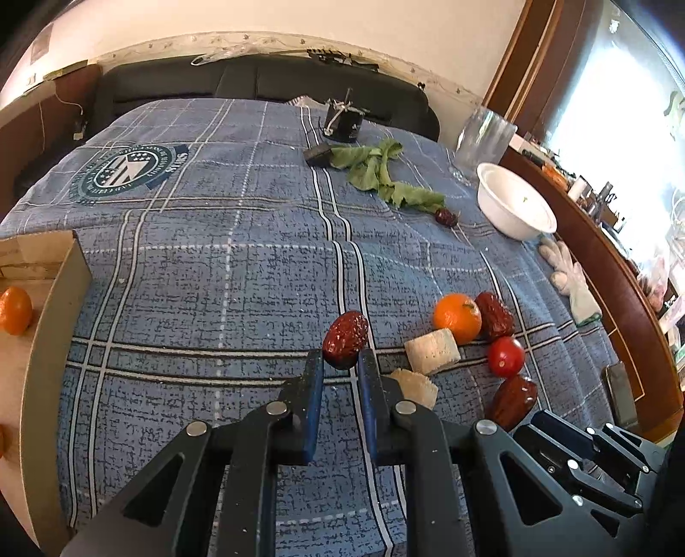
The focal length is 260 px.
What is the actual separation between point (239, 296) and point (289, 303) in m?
0.031

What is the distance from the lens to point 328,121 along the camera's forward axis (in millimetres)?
350

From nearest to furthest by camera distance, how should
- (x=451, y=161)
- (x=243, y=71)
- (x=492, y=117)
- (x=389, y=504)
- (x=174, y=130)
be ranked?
(x=389, y=504) → (x=174, y=130) → (x=492, y=117) → (x=451, y=161) → (x=243, y=71)

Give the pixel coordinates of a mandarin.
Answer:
(15, 309)

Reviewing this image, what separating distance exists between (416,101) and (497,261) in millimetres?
1139

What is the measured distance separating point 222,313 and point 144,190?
0.167m

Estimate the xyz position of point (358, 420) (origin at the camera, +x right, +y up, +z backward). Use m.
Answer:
(0.009, -0.068, -0.123)

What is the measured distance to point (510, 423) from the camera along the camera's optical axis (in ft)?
0.396

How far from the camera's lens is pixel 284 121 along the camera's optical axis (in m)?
0.375

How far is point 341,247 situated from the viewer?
0.178 m

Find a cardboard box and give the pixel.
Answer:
(56, 300)

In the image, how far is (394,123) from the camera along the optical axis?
105.5cm

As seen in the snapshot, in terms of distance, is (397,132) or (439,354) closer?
(439,354)

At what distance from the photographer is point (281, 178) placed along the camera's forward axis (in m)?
0.247

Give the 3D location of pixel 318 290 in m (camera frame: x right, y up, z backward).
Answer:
(-0.014, -0.002, -0.165)

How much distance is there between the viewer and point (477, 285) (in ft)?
0.715

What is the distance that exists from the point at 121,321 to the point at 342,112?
37.6 cm

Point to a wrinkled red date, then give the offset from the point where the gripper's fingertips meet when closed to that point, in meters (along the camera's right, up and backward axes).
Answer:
(345, 333), offset (0.002, 0.013, 0.007)

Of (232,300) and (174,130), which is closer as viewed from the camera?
(232,300)

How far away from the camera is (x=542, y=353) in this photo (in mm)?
188
